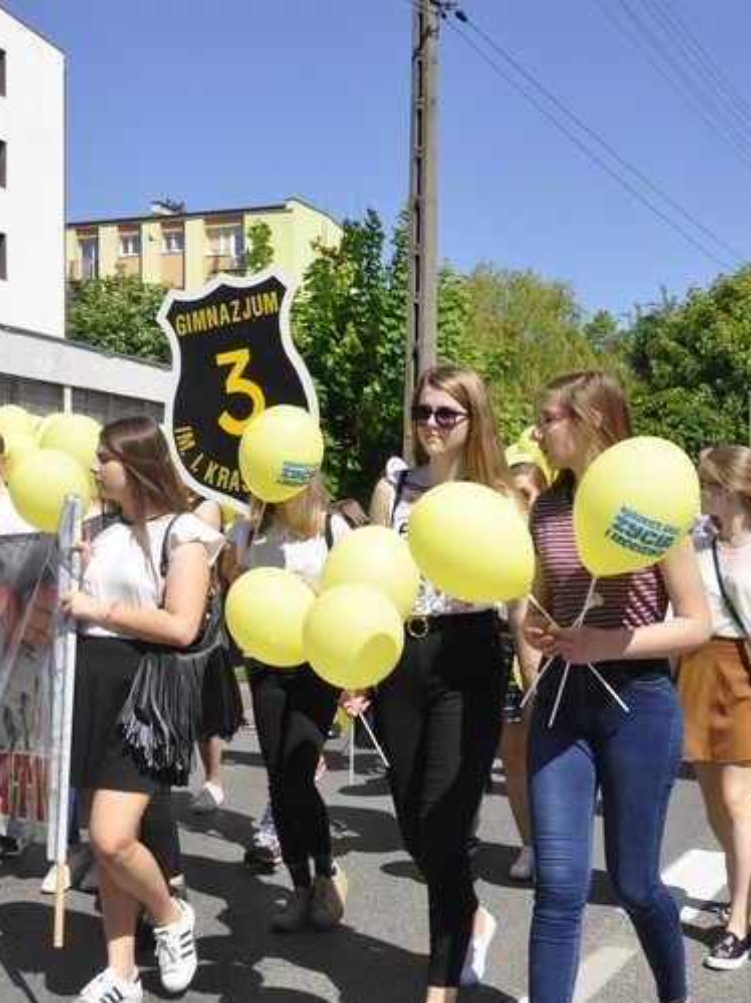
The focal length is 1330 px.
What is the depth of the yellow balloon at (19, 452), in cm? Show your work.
Opposite edges: (9, 437), (9, 483)
True span ≈ 22.0 cm
Span in the image = 483 - 437 = 46 px
Distance from the camera = focal length · true span / span in the image = 1330 · 22.0 / 46 = 636.1 cm
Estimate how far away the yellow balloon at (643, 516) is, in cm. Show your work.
Opposite edges: (633, 436), (633, 573)
True span ≈ 32.7 cm
Span in the image = 573 - 436 = 137 px
Distance from the camera = focal length · true span / span in the image = 1330 · 32.7 / 137 = 317.5 cm
